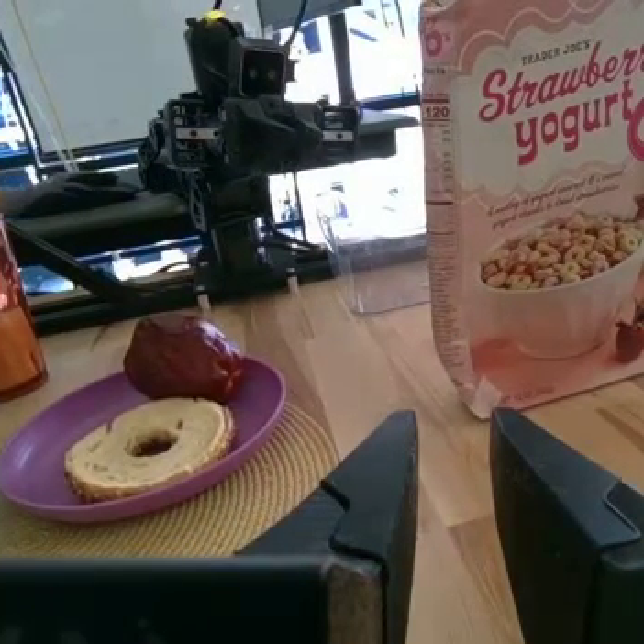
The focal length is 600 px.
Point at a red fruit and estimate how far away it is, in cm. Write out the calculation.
Pixel: (180, 364)
Edge pixels: (128, 352), (241, 361)
Apparent size = sqrt((241 - 128)^2 + (361 - 352)^2) = 113 px
Real size: about 8.2 cm
Distance = focal length * real size / apparent size = 600 * 8.2 / 113 = 43.5 cm
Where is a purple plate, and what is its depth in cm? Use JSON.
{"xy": [30, 465], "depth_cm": 40.1}
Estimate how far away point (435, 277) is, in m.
0.387
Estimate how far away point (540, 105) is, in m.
0.342
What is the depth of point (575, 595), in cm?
6.8
